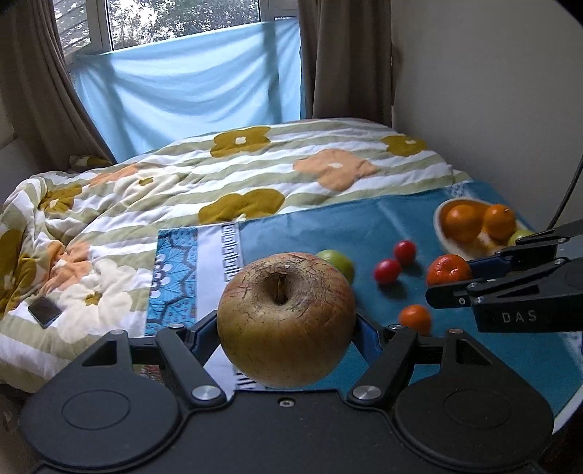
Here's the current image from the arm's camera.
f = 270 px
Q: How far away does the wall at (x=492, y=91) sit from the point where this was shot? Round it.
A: About 69 cm.
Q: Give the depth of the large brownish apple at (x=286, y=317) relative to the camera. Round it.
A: Its depth is about 11 cm.
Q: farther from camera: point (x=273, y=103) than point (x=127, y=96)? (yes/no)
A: yes
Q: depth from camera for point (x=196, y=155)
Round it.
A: Depth: 107 cm.
